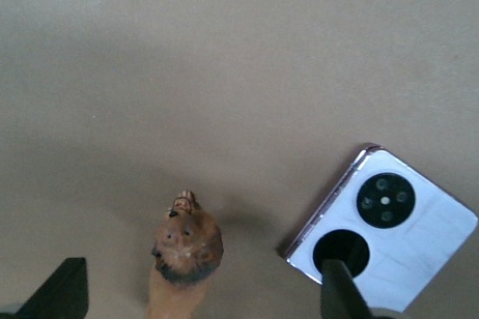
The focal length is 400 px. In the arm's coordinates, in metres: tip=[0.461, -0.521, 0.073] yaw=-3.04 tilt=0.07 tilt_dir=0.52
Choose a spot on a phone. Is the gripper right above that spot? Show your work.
Phone: pixel (387, 222)
Spot straight below the gripper: (208, 271)
Error right in the image ≈ 0.092 m
Error up in the image ≈ 0.006 m
Image right, in the arm's axes = (cos(yaw), sin(yaw)) = (cos(-3.04), sin(-3.04)) = (-0.995, -0.101)
Image up, in the arm's axes = (-sin(yaw), cos(yaw)) = (0.101, -0.995)
Move = error right × image right + error up × image up = 0.092 × (-0.995, -0.101) + 0.006 × (0.101, -0.995) = (-0.091, -0.015) m
New position = tip + move = (0.461, -0.521) + (-0.091, -0.015) = (0.370, -0.536) m
Distance to move = √((-0.091)² + (-0.015)²) = 0.092 m
Lined up (within 0.02 m)? 0.092 ≥ 0.02, so no
